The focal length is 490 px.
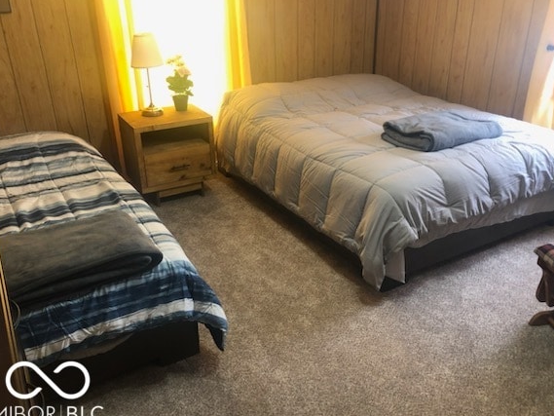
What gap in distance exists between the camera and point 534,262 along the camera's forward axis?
8.40ft

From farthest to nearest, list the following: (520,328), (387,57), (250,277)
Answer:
(387,57), (250,277), (520,328)

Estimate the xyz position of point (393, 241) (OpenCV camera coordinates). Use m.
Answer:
(0.52, 0.15, 2.19)

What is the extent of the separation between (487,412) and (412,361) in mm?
318

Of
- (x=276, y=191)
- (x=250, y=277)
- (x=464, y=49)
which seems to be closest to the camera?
(x=250, y=277)

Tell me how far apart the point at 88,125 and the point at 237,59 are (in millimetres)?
1184

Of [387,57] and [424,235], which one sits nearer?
[424,235]

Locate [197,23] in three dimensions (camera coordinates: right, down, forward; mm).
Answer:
(-565, -1302, 3460)

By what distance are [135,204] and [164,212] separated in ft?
3.38

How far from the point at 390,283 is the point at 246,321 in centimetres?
72

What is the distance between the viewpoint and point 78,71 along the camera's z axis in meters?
3.21

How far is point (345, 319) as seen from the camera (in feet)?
7.08

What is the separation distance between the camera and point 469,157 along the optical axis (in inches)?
97.2

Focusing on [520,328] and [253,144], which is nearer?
[520,328]

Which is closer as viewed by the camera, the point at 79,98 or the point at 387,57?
the point at 79,98

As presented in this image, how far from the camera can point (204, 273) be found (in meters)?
2.51

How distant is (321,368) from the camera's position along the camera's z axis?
6.15 ft

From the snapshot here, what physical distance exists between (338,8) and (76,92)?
2164 mm

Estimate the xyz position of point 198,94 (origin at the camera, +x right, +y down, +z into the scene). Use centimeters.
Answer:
(-59, -85, 363)

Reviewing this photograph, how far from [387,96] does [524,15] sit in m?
1.00

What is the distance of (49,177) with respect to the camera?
2.48m

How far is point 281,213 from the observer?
3.13 m

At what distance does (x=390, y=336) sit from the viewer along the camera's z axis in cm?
205
